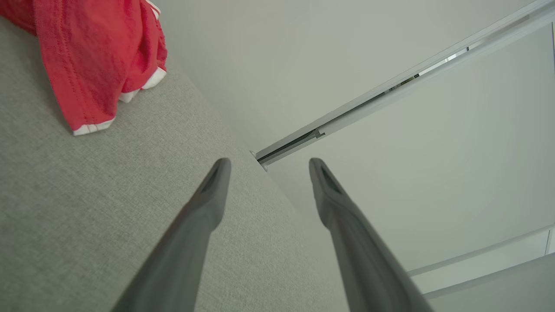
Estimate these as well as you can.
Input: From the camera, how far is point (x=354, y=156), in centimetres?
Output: around 81.1 centimetres
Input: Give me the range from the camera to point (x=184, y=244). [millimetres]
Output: around 64 millimetres
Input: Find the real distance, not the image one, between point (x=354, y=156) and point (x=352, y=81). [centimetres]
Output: around 28.8 centimetres
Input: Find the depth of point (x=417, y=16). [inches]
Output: around 22.5 inches
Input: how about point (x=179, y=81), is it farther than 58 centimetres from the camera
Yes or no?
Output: no
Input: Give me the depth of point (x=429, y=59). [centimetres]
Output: around 62.8 centimetres
